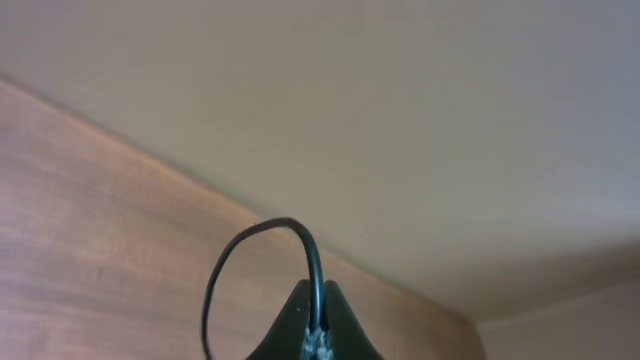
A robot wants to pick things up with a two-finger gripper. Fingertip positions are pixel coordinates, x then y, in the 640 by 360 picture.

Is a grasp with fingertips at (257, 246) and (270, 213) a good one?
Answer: Yes

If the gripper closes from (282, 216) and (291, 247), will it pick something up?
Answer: No

